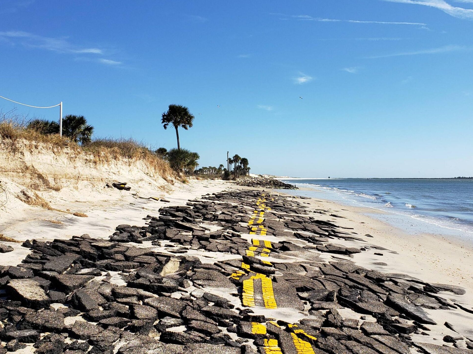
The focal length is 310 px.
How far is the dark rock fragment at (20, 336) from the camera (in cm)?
277.9
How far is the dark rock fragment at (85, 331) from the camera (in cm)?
298.8
